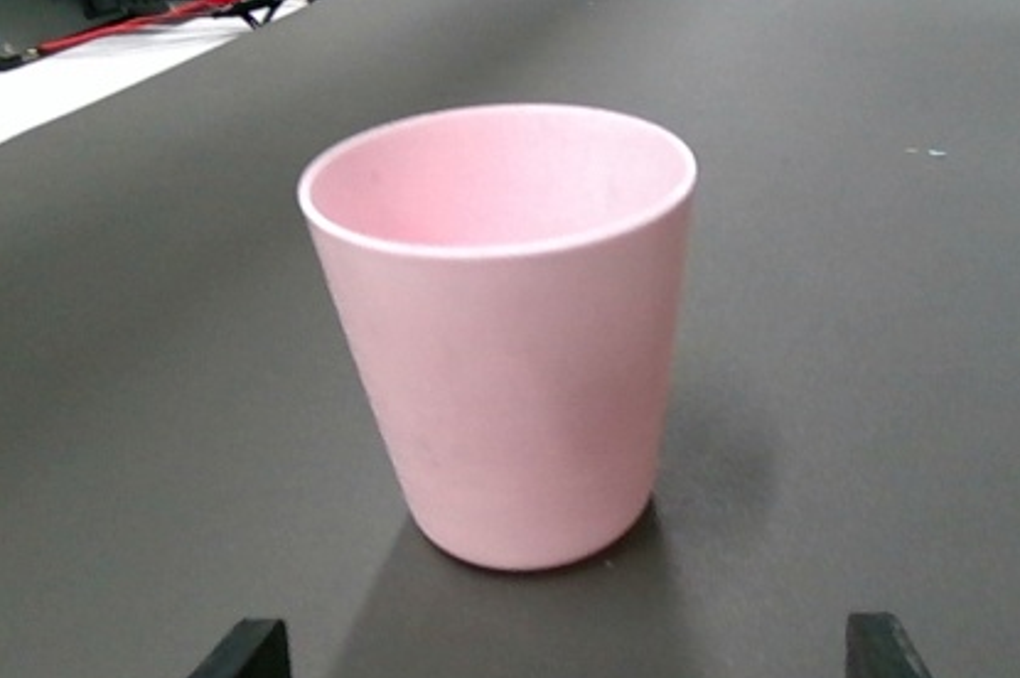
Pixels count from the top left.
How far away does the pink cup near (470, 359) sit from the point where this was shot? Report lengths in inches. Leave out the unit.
6.5
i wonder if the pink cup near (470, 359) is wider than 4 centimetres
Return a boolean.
True
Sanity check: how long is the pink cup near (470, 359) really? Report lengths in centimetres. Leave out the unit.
10.0
